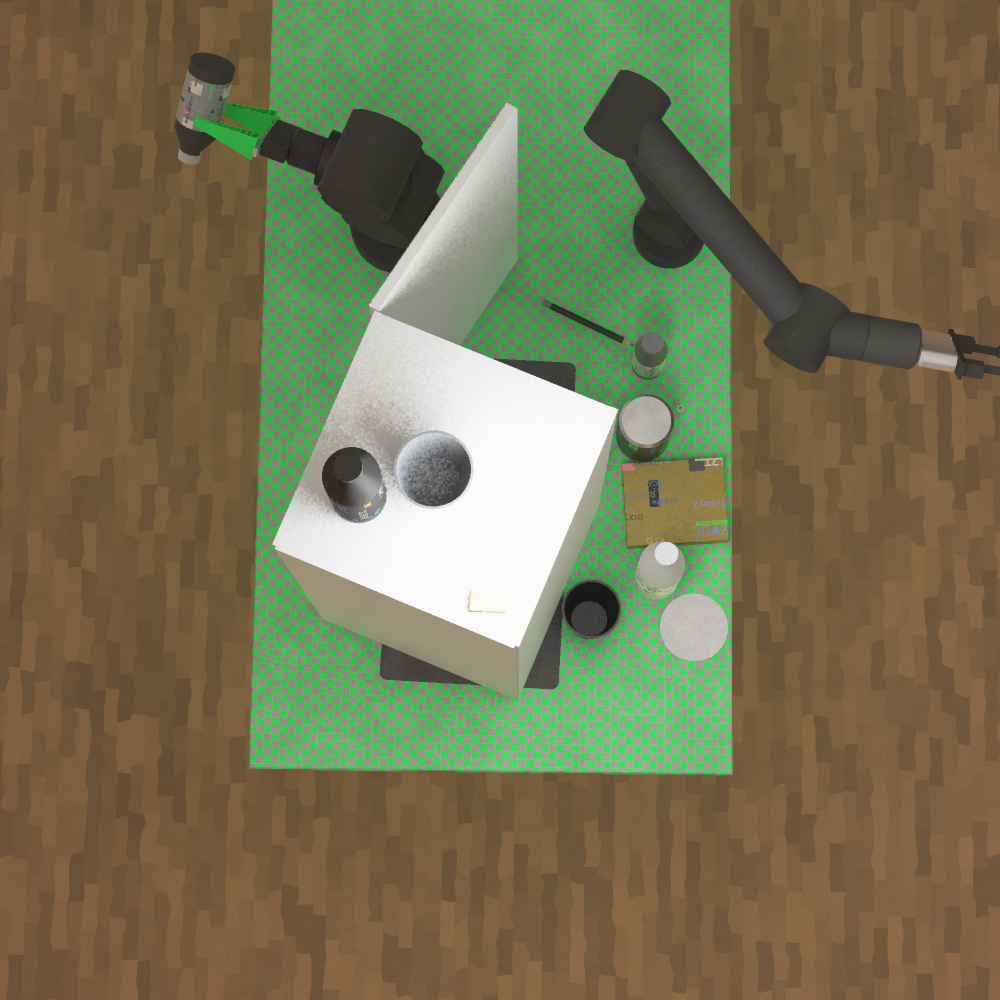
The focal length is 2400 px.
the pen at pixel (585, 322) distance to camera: 3.34 meters
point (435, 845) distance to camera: 4.07 meters
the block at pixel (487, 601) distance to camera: 2.62 meters
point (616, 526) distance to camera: 3.30 meters
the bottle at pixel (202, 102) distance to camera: 3.18 meters
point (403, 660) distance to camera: 3.27 meters
